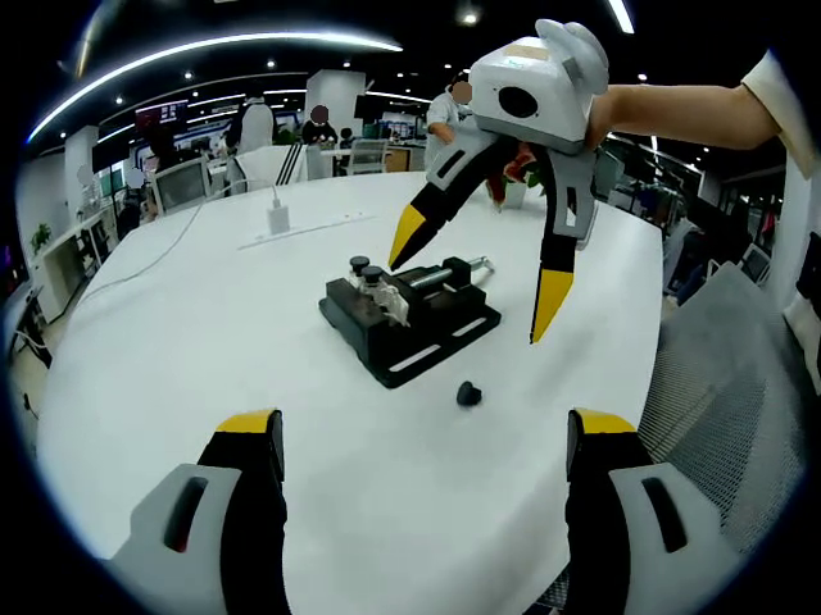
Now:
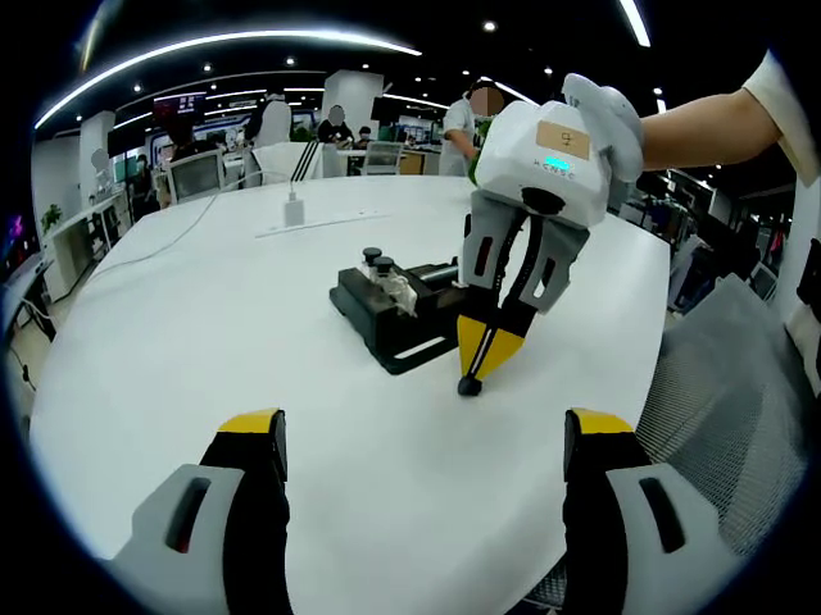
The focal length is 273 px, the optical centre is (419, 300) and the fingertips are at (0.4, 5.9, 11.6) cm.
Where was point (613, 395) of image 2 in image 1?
[612, 392]
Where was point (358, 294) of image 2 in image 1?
[348, 307]
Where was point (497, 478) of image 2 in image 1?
[498, 486]
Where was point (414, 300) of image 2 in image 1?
[406, 310]
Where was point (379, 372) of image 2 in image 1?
[374, 385]
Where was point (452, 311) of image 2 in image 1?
[447, 315]
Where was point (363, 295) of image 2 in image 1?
[353, 308]
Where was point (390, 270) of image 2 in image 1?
[379, 280]
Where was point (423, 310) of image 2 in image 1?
[416, 317]
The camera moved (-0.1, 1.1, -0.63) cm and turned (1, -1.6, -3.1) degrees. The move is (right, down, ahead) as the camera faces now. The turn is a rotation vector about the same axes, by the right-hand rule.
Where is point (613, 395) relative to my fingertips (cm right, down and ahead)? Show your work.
Match in image 1: (612, 392)
Lens distortion: too large to triangulate
Estimated depth ≈ 19.7 cm
Right of the camera ≈ 18.3 cm
Down from the camera ≈ 9.0 cm
Offset = (right, down, depth) - fingertips = (18.3, 9.0, 19.7) - (0.4, 5.9, 11.6) = (17.9, 3.1, 8.1) cm
If I closed now, would that point be between the fingertips? no
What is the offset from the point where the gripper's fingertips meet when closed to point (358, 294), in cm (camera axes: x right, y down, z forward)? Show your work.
Match in image 1: (348, 307)
Lens distortion: small
With the camera's turn undone = (348, 307) rotated by (-1, 1.6, 3.1) degrees = (356, 308)
Disparity in y = 308 - 294 = 14 px
Pixels from centre = 308 - 300 = 8 px
Depth = (focal length · move down - pixels from centre · move ahead) / disparity = (273 · 1.1 - 8 · (-0.63)) / 14 = (300.3 - (-5.04)) / 14 = 305.34 / 14 = 21.8 cm
Right of the camera = (x - centre x) · depth / focal length = (358 - 419) · 21.8 / 273 = -4.9 cm
Down from the camera = (y - centre y) · depth / focal length = (294 - 300) · 21.8 / 273 = -0.5 cm
Offset = (right, down, depth) - fingertips = (-4.9, -0.5, 21.8) - (0.4, 5.9, 11.6) = (-5.3, -6.4, 10.2) cm
If I closed now, would that point be between the fingertips? no
